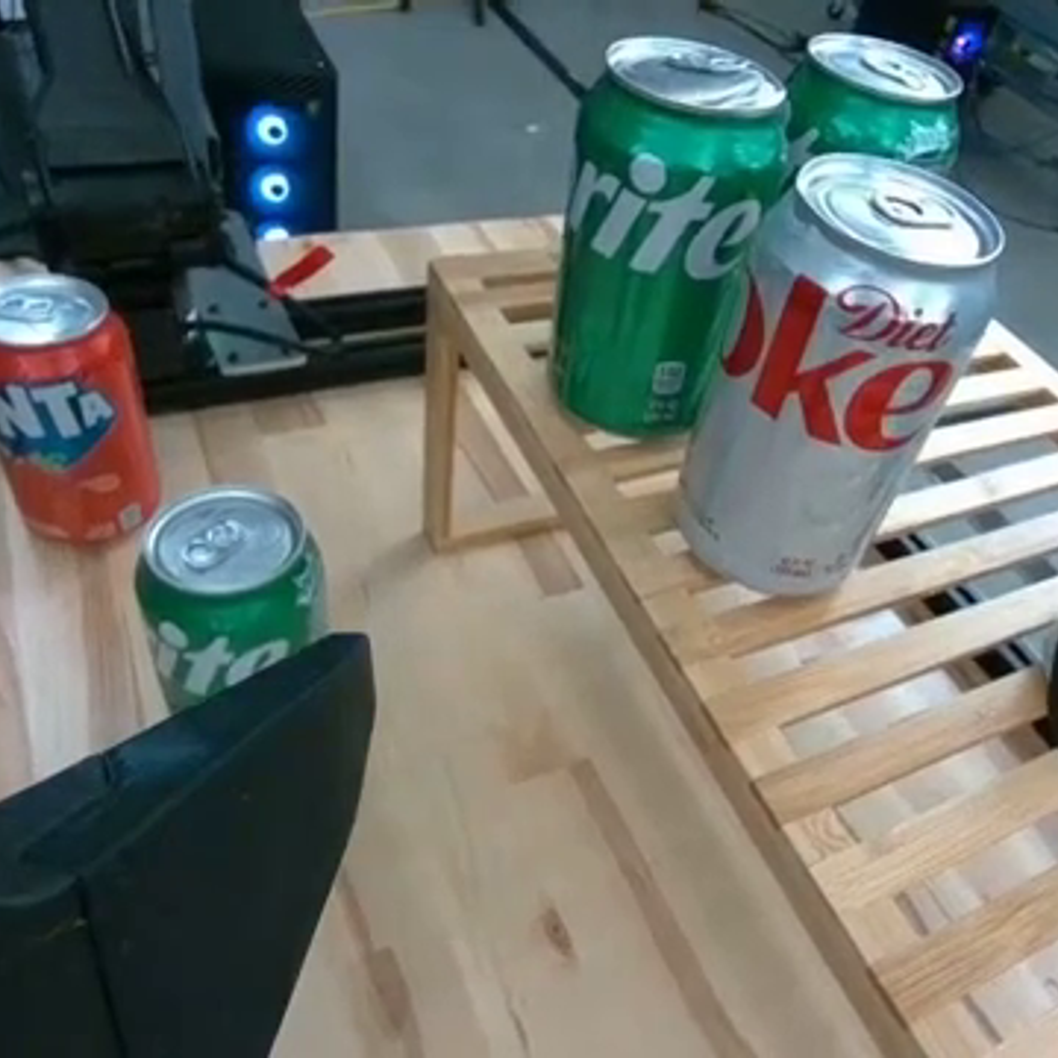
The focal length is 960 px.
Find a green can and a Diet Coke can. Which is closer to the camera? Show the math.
Green can: at (230, 571), depth ~ 33.1 cm
Diet Coke can: at (877, 248), depth ~ 22.3 cm
Compare the depths: 22.3 < 33.1
Answer: Diet Coke can
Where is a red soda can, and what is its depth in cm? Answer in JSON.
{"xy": [48, 351], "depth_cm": 40.2}
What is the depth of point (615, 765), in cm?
44.4
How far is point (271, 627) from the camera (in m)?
0.34
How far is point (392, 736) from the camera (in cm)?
43.4
